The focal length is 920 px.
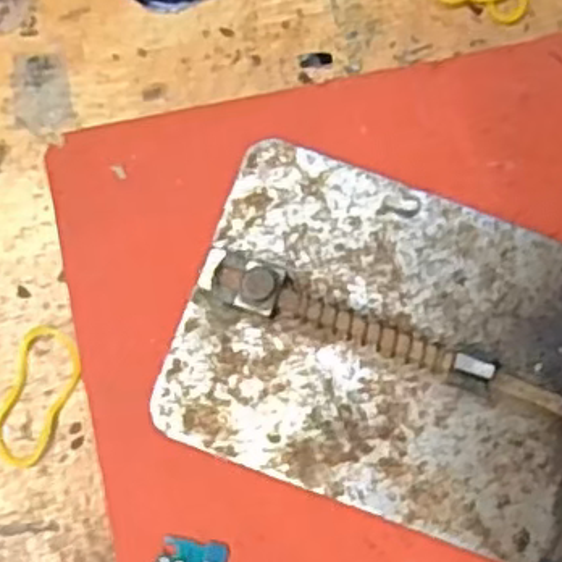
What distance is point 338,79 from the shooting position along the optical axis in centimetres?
24.6

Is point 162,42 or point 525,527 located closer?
point 525,527

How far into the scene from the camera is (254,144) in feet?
0.776

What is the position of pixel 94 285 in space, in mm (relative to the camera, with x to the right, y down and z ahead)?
(-47, 1, 234)

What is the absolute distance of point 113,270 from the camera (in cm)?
23.4

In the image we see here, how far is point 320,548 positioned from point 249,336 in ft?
0.181

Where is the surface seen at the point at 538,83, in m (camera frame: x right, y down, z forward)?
(0.067, -0.051, 0.241)

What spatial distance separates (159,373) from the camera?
228 millimetres

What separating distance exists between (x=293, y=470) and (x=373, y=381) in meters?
0.030

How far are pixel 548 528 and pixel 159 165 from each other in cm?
13.3

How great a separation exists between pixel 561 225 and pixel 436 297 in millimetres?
38

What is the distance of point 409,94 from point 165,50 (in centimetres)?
6.5

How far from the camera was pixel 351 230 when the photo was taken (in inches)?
9.18

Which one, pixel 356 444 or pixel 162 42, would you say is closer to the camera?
pixel 356 444

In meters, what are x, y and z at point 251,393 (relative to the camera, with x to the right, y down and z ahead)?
(-0.007, 0.028, 0.227)

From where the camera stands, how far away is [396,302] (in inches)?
9.06

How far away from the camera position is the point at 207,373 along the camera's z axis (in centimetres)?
22.8

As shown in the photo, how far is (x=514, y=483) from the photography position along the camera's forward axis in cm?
22.2

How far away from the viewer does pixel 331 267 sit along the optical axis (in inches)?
9.12

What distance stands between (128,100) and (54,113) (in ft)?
0.065
